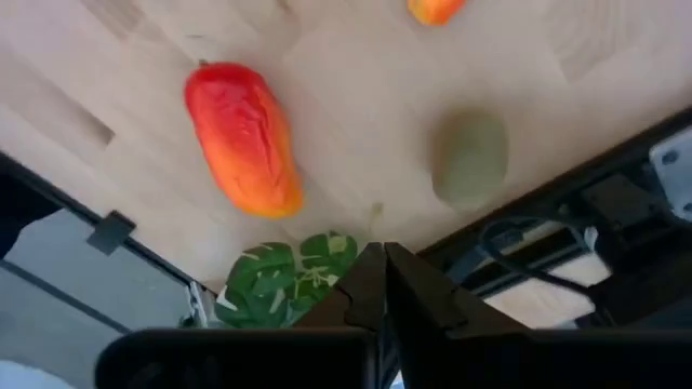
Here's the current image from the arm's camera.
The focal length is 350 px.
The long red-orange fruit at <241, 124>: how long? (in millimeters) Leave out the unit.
111
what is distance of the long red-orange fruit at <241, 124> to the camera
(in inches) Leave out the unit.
8.4
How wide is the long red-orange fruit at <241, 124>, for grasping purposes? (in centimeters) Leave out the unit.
5.8
